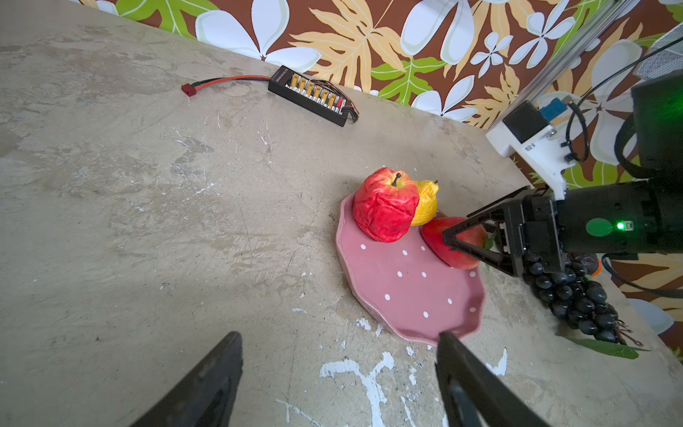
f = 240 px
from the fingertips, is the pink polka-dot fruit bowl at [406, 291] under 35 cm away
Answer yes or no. yes
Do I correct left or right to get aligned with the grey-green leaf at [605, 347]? right
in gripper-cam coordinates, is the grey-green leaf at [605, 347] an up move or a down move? down
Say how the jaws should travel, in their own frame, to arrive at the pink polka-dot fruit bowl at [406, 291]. right: 7.2 cm, down: 10.3 cm and forward: 13.2 cm
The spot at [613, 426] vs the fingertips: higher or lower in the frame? lower
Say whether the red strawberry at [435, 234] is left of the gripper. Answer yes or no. no
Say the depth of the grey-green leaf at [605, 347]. 30.1 cm
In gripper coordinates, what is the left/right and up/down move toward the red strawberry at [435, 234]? right: 11.9 cm and down: 7.1 cm
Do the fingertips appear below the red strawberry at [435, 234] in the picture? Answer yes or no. yes
